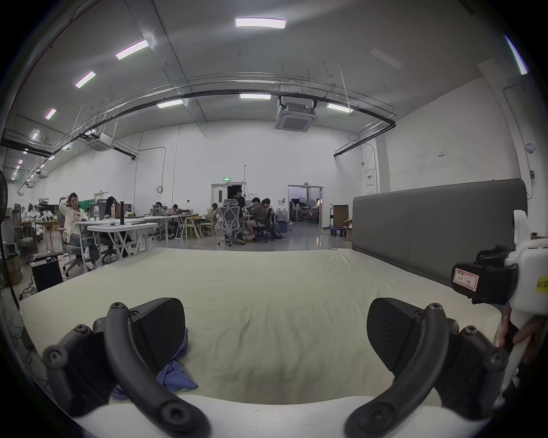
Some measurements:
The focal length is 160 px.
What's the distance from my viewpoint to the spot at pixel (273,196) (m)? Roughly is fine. roughly 7.3 m
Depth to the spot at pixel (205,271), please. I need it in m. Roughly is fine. roughly 0.9 m
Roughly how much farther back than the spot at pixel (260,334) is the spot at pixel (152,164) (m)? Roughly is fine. roughly 6.0 m
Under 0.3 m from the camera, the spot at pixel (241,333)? no
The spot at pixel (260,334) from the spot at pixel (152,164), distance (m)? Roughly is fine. roughly 9.1 m
